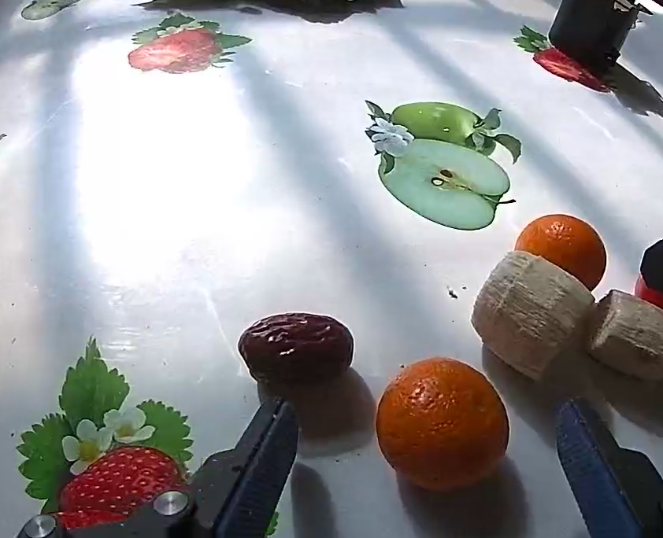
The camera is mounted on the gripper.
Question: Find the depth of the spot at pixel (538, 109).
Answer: Approximately 9.9 in.

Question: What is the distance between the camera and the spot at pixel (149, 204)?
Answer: Approximately 7.2 in.

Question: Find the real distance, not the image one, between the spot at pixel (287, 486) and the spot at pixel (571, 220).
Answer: Approximately 5.0 in.

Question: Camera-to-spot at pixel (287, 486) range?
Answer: Approximately 4.9 in.

